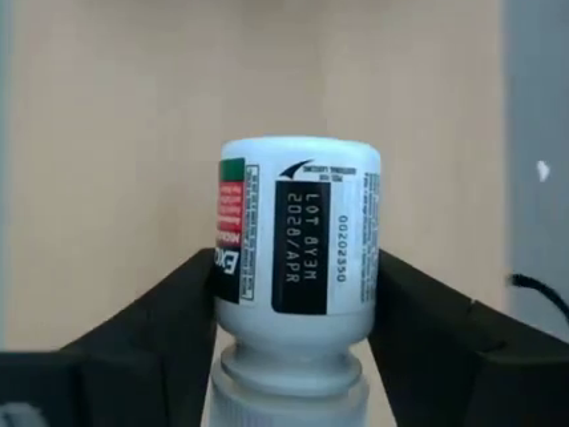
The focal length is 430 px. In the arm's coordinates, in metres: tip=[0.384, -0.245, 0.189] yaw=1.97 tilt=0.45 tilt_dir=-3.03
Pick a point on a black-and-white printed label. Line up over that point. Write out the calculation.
Black-and-white printed label: pixel (298, 261)
Where the gripper would land: (285, 261)
Offset right in the picture ≈ -0.004 m
Offset up in the picture ≈ 0.003 m
Picture right, in the arm's axes = (cos(yaw), sin(yaw)) = (cos(1.97), sin(1.97)) = (-0.389, 0.921)
Picture up, in the arm's axes = (-sin(yaw), cos(yaw)) = (-0.921, -0.389)
Move = offset right × picture right + offset up × picture up = -0.004 × (-0.389, 0.921) + 0.003 × (-0.921, -0.389) = (-0.001, -0.005) m
Goal = tip + move = (0.384, -0.245) + (-0.001, -0.005) = (0.383, -0.250) m
Length of the move = √((-0.001)² + (-0.005)²) = 0.005 m
Lined up before moving (within 0.02 m)? 0.005 < 0.02, so yes
